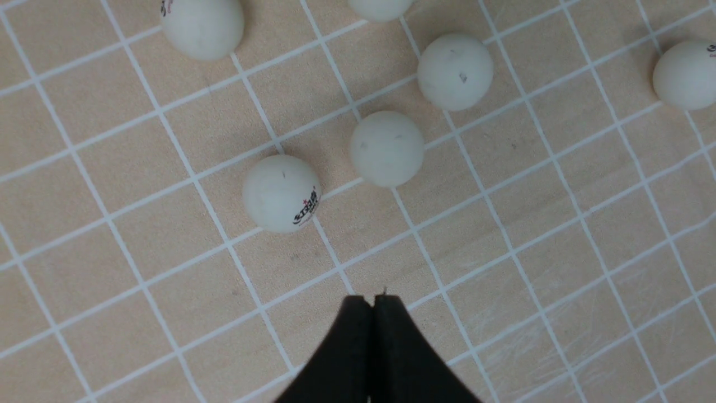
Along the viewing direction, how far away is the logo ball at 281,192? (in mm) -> 240
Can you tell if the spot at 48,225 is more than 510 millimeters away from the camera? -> No.
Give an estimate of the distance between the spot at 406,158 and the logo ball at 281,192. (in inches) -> 2.5
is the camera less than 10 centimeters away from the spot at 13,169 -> No.
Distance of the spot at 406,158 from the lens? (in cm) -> 25.1
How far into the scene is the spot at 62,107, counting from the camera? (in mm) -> 262
